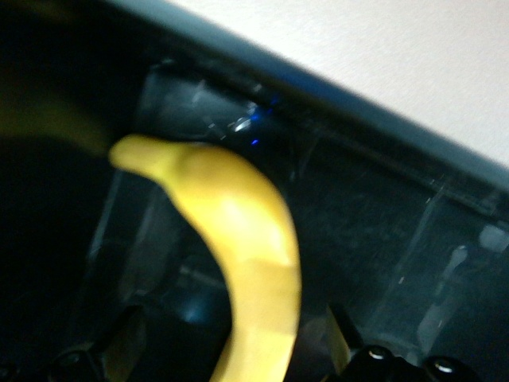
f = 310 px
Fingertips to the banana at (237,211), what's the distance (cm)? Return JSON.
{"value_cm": 6.5}
